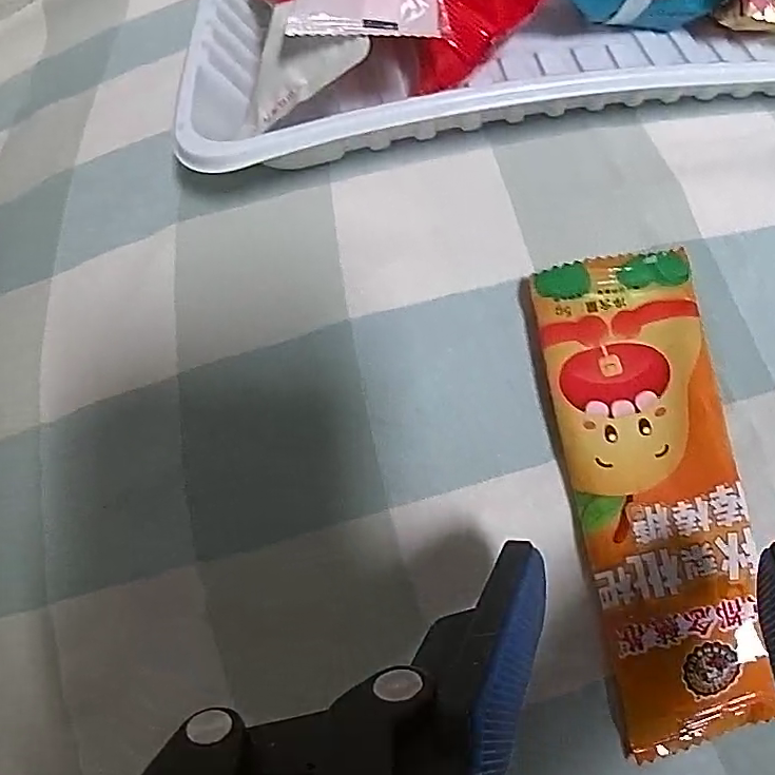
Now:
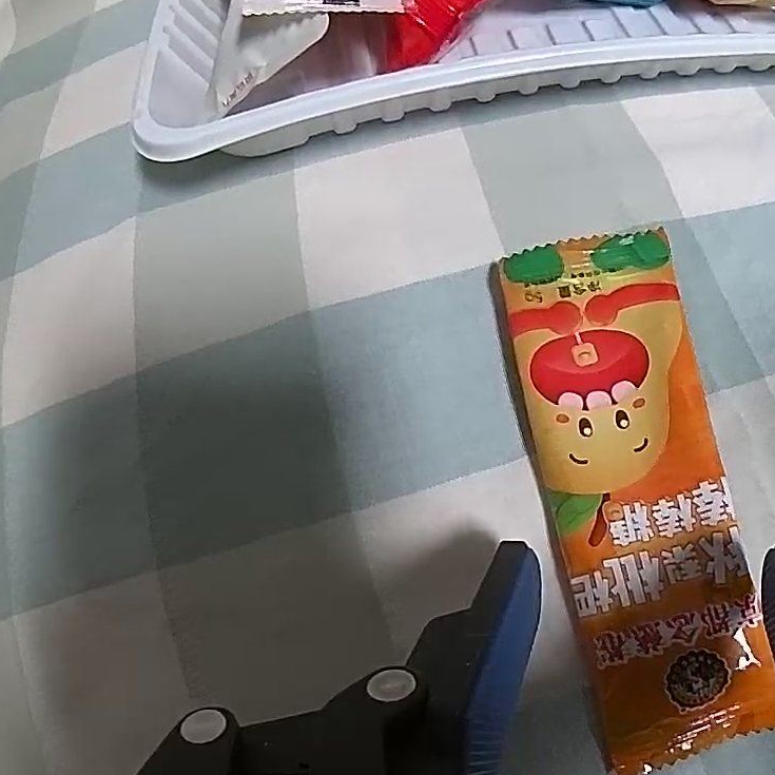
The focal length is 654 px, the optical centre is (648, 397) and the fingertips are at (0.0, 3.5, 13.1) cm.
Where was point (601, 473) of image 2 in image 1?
[625, 476]
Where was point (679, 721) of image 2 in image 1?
[694, 709]
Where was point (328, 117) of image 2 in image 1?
[365, 135]
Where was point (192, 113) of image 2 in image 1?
[233, 126]
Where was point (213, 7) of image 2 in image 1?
[249, 23]
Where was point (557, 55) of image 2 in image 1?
[583, 81]
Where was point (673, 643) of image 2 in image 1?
[689, 635]
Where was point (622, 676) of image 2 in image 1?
[642, 665]
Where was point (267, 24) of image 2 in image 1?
[308, 44]
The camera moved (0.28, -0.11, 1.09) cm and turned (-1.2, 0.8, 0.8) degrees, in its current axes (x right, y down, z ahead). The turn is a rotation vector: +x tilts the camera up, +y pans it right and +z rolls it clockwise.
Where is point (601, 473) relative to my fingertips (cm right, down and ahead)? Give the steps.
In image 1: (625, 476)
Lens distortion: small
Without the rotation = (625, 476) rotated by (1.2, -0.8, -0.8) degrees = (617, 463)
Shift in x = 617 - 601 = 16 px
Pixels from centre = 617 - 648 = -31 px
Depth = (focal length * move right - pixels from centre * move ahead) / shift = (654 * 0.28 - (-31) * 1.09) / 16 = (183.12 - (-33.79)) / 16 = 216.91 / 16 = 13.6 cm
Right of the camera = (x - centre x) * depth / focal length = (601 - 648) * 13.6 / 654 = -1.0 cm
Down from the camera = (y - centre y) * depth / focal length = (473 - 397) * 13.6 / 654 = 1.6 cm
Offset = (right, down, depth) - fingertips = (-1.0, 1.6, 13.6) - (0.0, 3.5, 13.1) = (-1.0, -1.9, 0.5) cm
Between the fingers? maybe
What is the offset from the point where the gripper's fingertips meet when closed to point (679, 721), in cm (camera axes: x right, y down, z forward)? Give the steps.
In image 1: (694, 709)
Lens distortion: large, but it mostly cancels out here
Without the rotation = (694, 709) rotated by (1.2, -0.8, -0.8) degrees = (689, 691)
Shift in y = 691 - 721 = -30 px
Pixels from centre = 691 - 397 = 294 px
Depth = (focal length * move down - pixels from centre * move ahead) / shift = (654 * (-0.11) - 294 * 1.09) / (-30) = (-71.94 - 320.46) / (-30) = -392.4 / (-30) = 13.1 cm
Right of the camera ≈ 0.7 cm
Down from the camera ≈ 7.1 cm
Offset = (right, down, depth) - fingertips = (0.7, 7.1, 13.1) - (0.0, 3.5, 13.1) = (0.7, 3.6, 0.0) cm
Between the fingers? no
